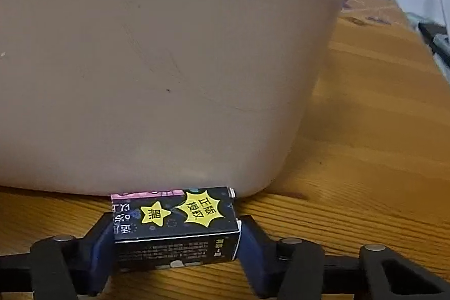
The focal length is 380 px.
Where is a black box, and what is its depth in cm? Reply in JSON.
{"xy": [174, 228], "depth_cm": 13.0}
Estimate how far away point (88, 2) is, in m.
0.10
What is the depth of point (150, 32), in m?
0.11
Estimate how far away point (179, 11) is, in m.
0.10
